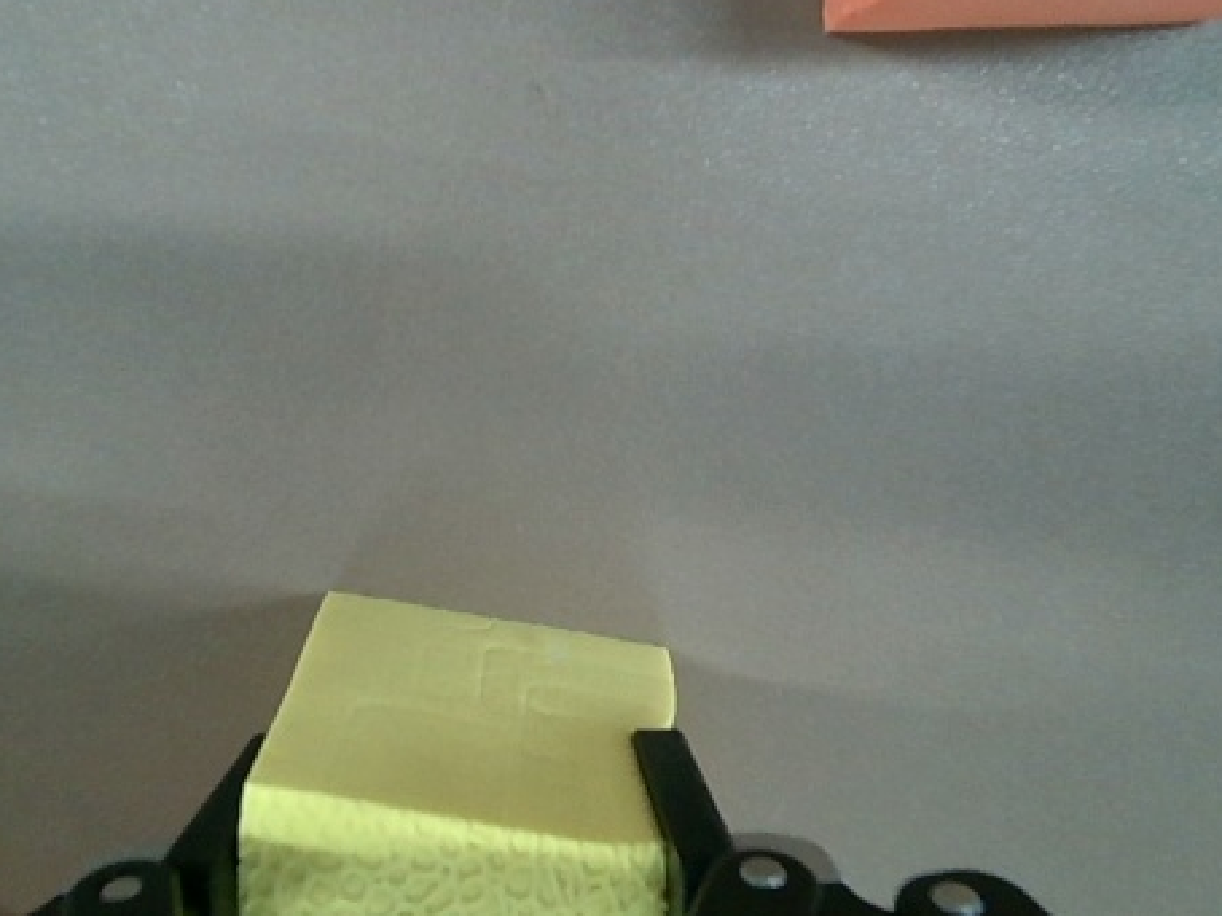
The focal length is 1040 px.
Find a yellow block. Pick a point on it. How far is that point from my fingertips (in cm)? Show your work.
Where the fingertips would meet: at (466, 777), depth ≈ 16.4 cm
Yellow block: at (455, 858), depth ≈ 12.1 cm
Forward = object depth − fingertip depth = 12.1 − 16.4 = -4.3 cm
Right of the fingertips ≈ 0.1 cm
Down from the fingertips ≈ -0.6 cm
Straight-line distance = √(forward² + right² + down²) = √((-4.3)² + 0.1² + (-0.6)²) = 4.3 cm
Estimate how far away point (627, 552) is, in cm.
18.1
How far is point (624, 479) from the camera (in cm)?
17.9
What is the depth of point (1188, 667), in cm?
18.5
